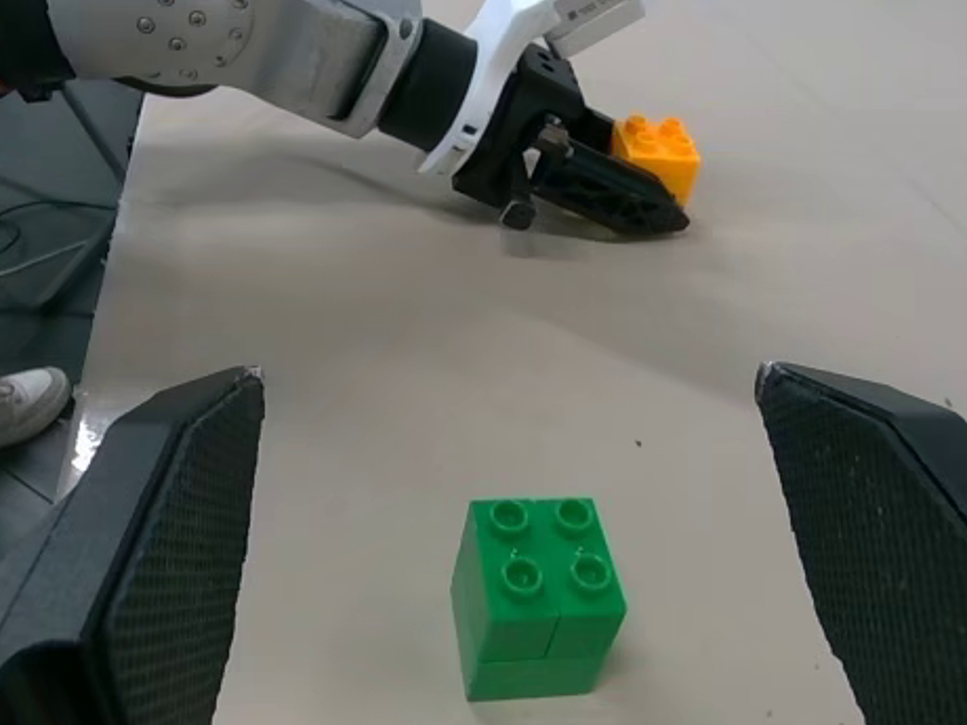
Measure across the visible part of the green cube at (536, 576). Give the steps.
Actual size ≈ 4.6 cm
Opposite edges: (532, 498), (543, 695)
Size in the image = √((543 - 532)² + (695 - 498)²) = 197 px
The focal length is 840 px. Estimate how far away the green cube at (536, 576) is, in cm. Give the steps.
Distance from the camera = focal length · actual size / size in the image = 840 · 4.6 / 197 = 19.6 cm
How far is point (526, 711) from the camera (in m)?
0.20
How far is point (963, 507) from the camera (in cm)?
6.6
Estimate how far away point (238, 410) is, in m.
0.09
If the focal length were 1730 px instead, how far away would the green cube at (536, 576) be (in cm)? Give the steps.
Distance from the camera = focal length · actual size / size in the image = 1730 · 4.6 / 197 = 40.4 cm
